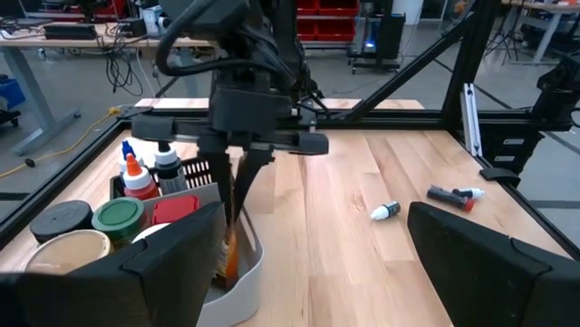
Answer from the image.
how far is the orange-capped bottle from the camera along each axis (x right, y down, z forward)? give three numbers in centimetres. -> -17.5, 2.8, 33.9
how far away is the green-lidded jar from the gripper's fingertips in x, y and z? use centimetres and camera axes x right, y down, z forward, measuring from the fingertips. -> -16.3, 2.7, 14.9
